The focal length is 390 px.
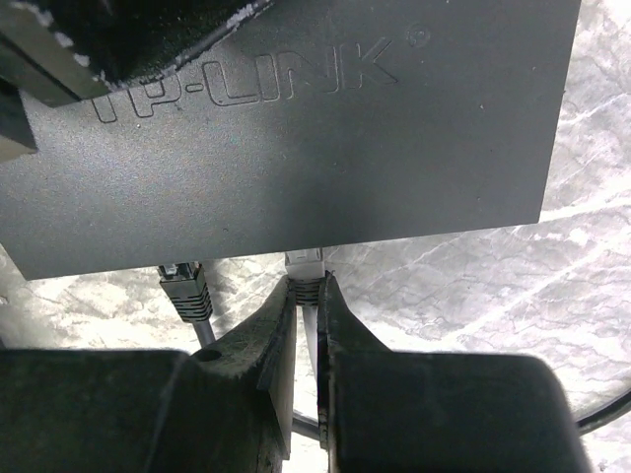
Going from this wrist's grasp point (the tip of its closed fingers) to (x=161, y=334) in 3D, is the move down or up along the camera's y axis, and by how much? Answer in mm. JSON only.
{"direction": "down", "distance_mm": 25}

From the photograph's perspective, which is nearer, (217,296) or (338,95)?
(338,95)

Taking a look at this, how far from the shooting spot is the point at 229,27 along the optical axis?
0.203 ft

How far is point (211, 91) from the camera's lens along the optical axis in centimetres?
9.3

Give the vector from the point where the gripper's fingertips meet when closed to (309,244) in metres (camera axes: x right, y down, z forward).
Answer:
(0.001, -0.015, -0.031)

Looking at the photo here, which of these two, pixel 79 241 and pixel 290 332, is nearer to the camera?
pixel 290 332

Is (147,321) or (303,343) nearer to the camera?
(303,343)

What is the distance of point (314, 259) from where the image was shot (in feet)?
0.442

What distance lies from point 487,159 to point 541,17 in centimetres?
3.4

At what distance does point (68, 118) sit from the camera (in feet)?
0.310

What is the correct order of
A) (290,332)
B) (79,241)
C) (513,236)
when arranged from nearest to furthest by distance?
1. (290,332)
2. (79,241)
3. (513,236)

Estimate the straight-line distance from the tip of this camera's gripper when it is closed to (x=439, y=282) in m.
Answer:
0.052

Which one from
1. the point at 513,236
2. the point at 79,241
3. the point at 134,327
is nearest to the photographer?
the point at 79,241

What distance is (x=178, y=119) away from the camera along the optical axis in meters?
0.096

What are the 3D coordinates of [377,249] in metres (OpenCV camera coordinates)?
(0.020, 0.006, 0.147)

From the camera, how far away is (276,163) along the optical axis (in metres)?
0.103

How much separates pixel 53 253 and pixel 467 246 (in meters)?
0.140

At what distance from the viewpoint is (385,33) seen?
88mm

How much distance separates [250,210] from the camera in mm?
111

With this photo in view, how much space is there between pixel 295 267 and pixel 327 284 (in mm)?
15

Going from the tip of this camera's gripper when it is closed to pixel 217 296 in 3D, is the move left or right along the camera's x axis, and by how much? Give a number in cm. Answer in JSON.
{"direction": "left", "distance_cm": 3.8}

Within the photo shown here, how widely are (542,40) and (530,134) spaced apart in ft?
0.074

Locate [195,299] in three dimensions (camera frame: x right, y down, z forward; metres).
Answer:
(-0.047, 0.024, 0.144)

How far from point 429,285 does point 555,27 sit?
9.7 centimetres

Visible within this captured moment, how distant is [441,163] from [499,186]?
0.019 meters

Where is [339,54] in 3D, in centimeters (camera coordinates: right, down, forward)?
(0.4, -4.2, 9.0)

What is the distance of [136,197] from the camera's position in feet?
0.351
